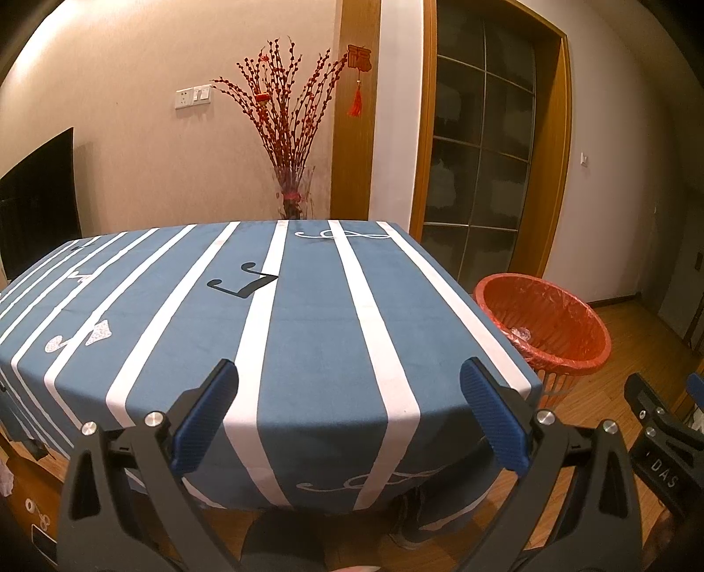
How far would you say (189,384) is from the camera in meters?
0.202

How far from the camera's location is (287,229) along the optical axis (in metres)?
0.612

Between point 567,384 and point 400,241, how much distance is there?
0.442 m

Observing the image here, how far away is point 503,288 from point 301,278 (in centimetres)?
39.2

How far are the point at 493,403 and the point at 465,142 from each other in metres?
1.617

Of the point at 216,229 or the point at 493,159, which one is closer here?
the point at 216,229

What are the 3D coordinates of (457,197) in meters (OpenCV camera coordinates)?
(0.640, -0.535, 1.458)

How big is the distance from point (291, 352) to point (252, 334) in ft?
0.171

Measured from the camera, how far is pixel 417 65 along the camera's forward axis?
0.830m

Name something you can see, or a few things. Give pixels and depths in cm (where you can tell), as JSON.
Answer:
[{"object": "glass-panelled door", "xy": [479, 149]}, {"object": "blue-and-white striped tablecloth", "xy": [307, 334], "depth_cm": 28.5}]

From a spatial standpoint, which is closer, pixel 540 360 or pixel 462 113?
pixel 540 360

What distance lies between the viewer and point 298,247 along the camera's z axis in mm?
514

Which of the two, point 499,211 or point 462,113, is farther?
point 499,211

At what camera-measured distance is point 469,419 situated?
0.701 ft

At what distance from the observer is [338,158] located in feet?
3.242

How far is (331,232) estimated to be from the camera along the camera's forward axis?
0.611 metres

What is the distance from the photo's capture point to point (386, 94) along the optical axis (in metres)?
0.890

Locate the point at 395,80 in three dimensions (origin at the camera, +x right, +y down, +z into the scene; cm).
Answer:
(18.5, -84.9, 85.9)
